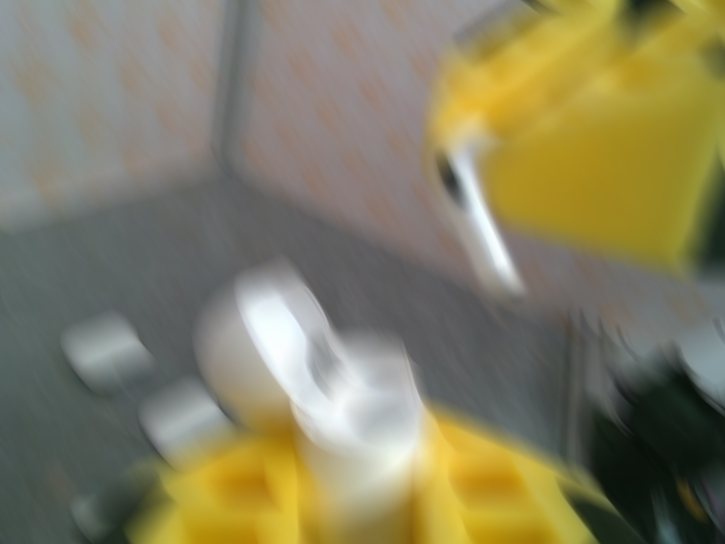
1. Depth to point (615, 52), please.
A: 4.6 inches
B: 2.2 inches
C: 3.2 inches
C
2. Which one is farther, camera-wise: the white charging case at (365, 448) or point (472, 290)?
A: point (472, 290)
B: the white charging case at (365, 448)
A
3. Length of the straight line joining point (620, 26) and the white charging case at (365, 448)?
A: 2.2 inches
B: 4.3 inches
B
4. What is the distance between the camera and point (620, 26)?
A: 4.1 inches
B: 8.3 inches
A
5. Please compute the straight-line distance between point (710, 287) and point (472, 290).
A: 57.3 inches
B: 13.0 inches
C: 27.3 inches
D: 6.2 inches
B
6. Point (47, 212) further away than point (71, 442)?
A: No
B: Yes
B
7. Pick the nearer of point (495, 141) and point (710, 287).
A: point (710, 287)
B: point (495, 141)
B
